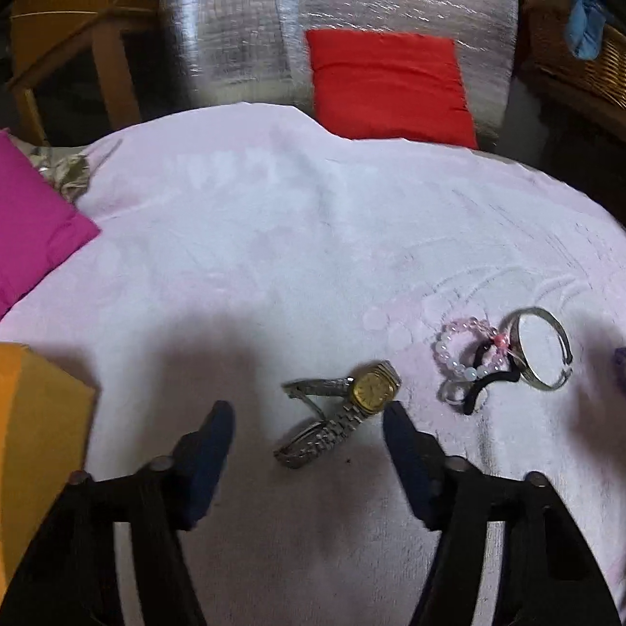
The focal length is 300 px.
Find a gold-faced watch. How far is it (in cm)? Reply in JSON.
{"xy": [373, 387], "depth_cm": 16.0}
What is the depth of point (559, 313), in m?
0.176
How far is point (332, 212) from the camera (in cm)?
27.0
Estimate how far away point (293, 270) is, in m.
0.222
